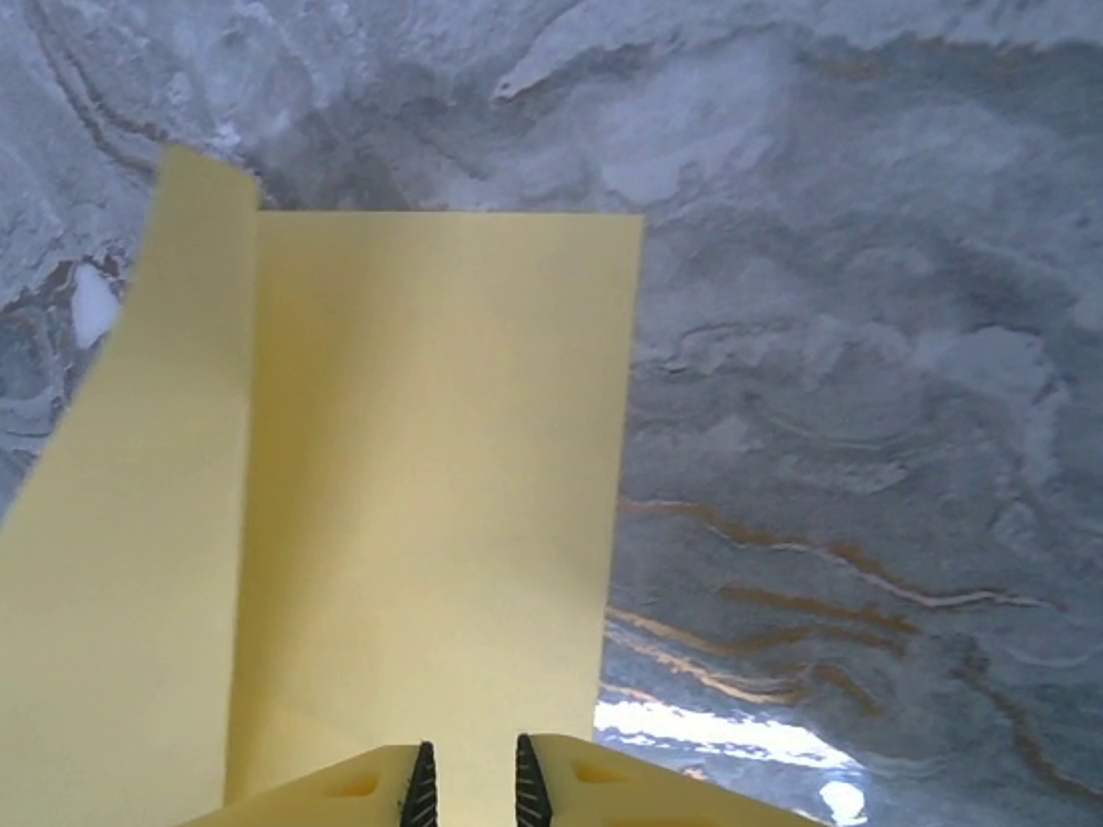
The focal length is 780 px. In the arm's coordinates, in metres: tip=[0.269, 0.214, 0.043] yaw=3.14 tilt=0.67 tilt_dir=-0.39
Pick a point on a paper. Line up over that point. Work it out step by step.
Paper: at (434, 380)
Spot straight below the gripper: (592, 682)
Offset right in the picture ≈ -0.026 m
Offset up in the picture ≈ 0.045 m
Picture right, in the arm's axes = (cos(yaw), sin(yaw)) = (cos(3.14), sin(3.14)) = (-1.000, 0.002)
Picture up, in the arm's axes = (-sin(yaw), cos(yaw)) = (-0.002, -1.000)
Move = offset right * picture right + offset up * picture up = -0.026 * (-1.000, 0.002) + 0.045 * (-0.002, -1.000) = (0.026, -0.045) m
New position = tip + move = (0.269, 0.214) + (0.026, -0.045) = (0.295, 0.169) m
Distance to move = sqrt(0.026^2 + (-0.045)^2) = 0.052 m
Lined up already (within 0.02 m)? 0.052 >= 0.02, so no
